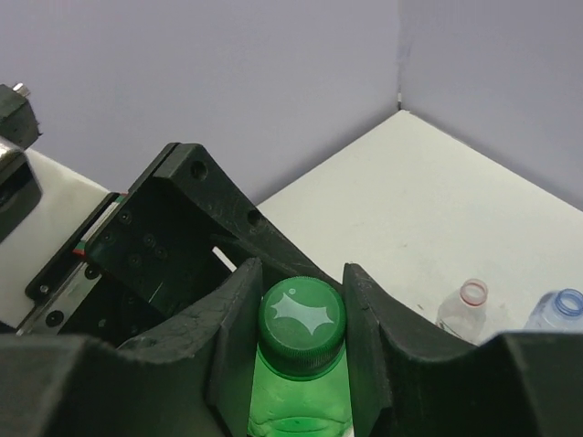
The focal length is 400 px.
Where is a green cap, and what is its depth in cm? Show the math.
Position in the image: (302, 306)
Edge pixels: (302, 277), (302, 378)
Size in pixels = 378 - 277 = 101 px
Real size ≈ 3.4 cm
Distance from the camera = focal length * real size / size in pixels = 400 * 3.4 / 101 = 13.5 cm
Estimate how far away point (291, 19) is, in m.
0.664
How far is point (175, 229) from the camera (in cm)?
17.1
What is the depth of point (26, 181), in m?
0.126
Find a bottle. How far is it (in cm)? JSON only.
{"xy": [561, 311], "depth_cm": 45.6}
